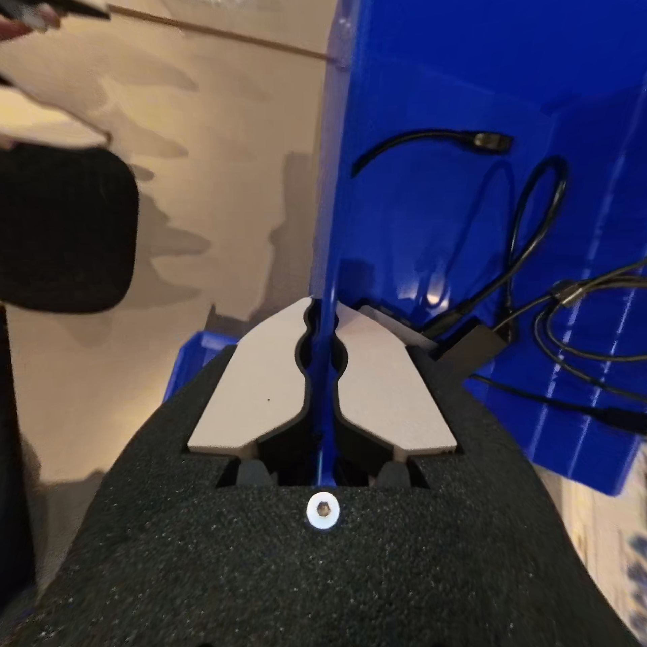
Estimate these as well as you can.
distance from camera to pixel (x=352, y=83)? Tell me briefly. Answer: Along the camera's viewing axis, pixel (x=352, y=83) is 3.6 in out.
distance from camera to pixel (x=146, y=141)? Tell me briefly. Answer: Along the camera's viewing axis, pixel (x=146, y=141) is 12.6 in out.
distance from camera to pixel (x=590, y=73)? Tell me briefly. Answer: Along the camera's viewing axis, pixel (x=590, y=73) is 6.3 in out.
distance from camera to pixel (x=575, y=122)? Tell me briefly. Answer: Along the camera's viewing axis, pixel (x=575, y=122) is 7.3 in out.
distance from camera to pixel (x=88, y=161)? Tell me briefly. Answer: Along the camera's viewing axis, pixel (x=88, y=161) is 11.3 in out.
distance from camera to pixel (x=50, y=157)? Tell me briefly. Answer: Along the camera's viewing axis, pixel (x=50, y=157) is 10.9 in out.
